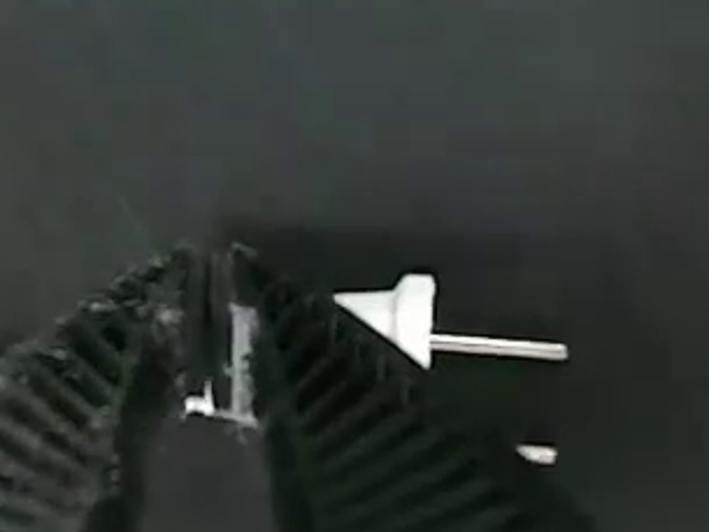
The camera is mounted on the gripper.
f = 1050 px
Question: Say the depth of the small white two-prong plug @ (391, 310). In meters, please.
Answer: 0.125

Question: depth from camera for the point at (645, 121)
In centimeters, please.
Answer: 11.9

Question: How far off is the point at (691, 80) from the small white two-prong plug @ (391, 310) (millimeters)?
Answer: 42

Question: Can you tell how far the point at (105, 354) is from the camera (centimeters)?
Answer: 10.8

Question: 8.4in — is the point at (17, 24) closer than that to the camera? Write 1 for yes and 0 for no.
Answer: 1

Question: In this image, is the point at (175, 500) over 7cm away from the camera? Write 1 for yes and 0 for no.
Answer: 1

